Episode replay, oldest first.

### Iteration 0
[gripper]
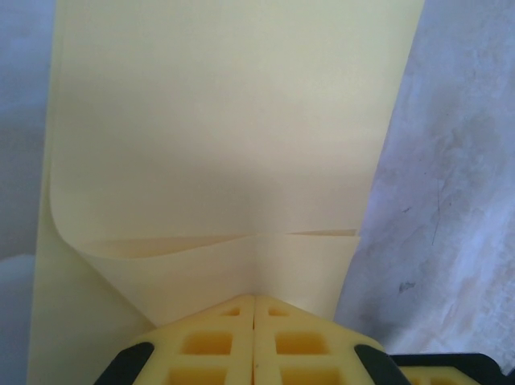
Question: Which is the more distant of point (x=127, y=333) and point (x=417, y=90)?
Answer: Point (x=417, y=90).

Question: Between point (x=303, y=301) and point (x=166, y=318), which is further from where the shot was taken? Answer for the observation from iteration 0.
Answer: Point (x=303, y=301).

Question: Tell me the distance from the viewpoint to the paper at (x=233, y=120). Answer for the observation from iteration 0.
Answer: About 2.9 inches.


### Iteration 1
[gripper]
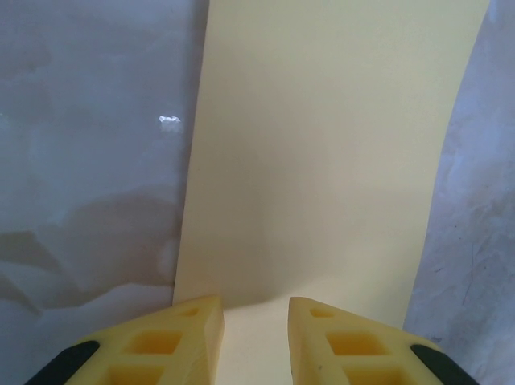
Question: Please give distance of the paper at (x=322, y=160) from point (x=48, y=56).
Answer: About 2.8 inches.

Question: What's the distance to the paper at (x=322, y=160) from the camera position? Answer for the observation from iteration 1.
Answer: About 3.7 inches.

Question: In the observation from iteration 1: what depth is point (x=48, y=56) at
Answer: About 2.3 inches.


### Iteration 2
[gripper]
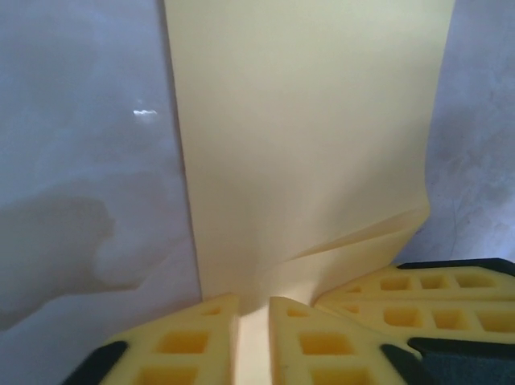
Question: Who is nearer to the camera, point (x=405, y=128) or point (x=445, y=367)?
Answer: Point (x=445, y=367).

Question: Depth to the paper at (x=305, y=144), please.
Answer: About 3.6 inches.

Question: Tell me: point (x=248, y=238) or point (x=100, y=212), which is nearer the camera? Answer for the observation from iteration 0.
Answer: Point (x=100, y=212).

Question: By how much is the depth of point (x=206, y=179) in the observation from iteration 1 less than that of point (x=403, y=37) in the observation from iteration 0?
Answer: 0.8 inches.


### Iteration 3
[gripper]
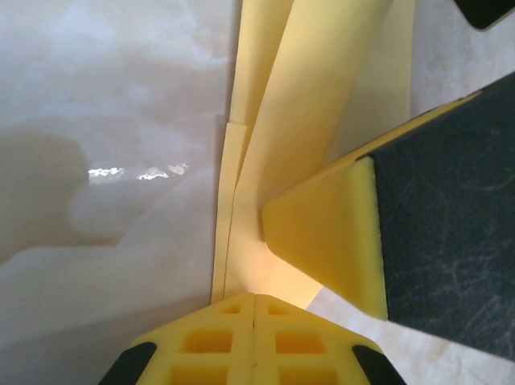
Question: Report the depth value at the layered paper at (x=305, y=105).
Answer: About 4.1 inches.

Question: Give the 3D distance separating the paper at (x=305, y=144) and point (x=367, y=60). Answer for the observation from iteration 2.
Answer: About 1.3 inches.

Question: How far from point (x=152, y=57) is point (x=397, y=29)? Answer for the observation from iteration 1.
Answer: About 2.8 inches.

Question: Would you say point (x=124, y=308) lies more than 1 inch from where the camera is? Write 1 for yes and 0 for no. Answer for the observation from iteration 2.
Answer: 1

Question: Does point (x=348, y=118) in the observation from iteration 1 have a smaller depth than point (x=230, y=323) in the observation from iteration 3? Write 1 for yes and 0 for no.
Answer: 0

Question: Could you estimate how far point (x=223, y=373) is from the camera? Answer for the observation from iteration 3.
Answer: About 2.3 inches.

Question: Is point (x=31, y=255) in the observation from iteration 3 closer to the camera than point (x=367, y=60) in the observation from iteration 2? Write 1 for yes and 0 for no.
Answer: 1

